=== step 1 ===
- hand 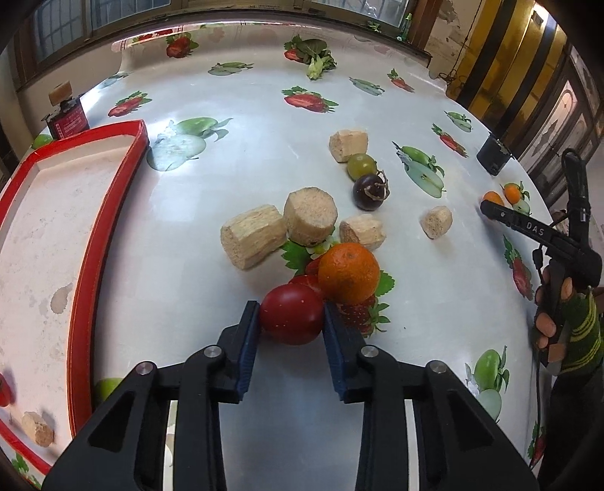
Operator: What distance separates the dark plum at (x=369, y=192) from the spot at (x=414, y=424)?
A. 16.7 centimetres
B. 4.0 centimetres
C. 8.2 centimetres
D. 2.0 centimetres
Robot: A. 16.7 centimetres
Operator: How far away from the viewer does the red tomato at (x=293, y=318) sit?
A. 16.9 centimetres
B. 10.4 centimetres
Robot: B. 10.4 centimetres
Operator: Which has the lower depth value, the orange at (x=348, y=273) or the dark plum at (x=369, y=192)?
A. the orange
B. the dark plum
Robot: A. the orange
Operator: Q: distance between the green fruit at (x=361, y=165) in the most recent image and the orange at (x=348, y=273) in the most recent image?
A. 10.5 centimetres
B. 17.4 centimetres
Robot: A. 10.5 centimetres
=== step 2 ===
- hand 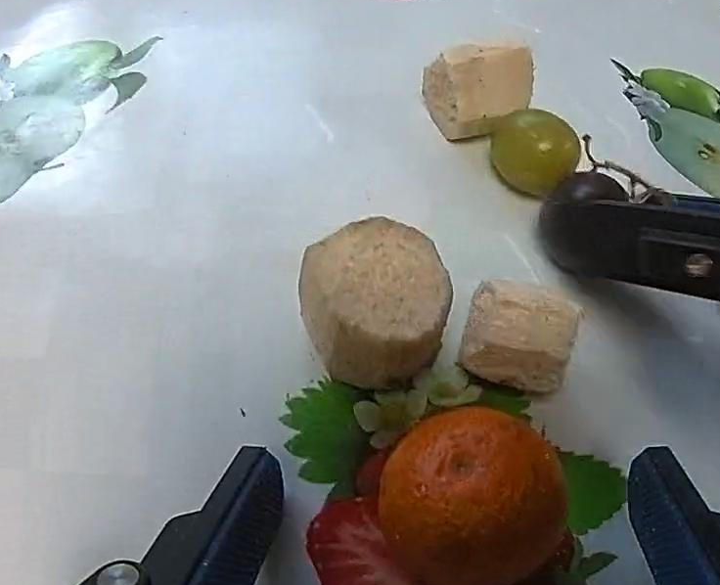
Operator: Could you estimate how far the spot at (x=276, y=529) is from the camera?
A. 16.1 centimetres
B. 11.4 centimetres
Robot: B. 11.4 centimetres
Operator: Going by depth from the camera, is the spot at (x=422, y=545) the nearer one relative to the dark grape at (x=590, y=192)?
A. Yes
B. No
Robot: A. Yes
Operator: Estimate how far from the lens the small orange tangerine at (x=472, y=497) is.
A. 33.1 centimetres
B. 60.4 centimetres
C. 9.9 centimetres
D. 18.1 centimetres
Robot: C. 9.9 centimetres
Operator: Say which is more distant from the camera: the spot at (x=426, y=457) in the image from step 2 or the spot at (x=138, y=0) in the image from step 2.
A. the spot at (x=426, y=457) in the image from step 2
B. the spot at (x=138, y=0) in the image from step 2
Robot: B. the spot at (x=138, y=0) in the image from step 2
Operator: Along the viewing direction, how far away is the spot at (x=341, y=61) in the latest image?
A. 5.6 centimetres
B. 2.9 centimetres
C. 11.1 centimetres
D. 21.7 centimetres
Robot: D. 21.7 centimetres
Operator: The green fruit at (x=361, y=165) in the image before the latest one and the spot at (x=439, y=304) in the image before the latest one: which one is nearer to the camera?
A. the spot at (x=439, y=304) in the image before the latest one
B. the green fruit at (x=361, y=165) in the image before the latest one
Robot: A. the spot at (x=439, y=304) in the image before the latest one
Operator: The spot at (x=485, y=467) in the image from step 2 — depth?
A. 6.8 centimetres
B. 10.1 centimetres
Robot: B. 10.1 centimetres
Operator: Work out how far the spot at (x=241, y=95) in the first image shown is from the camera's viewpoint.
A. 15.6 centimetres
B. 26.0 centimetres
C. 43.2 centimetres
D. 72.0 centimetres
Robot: B. 26.0 centimetres
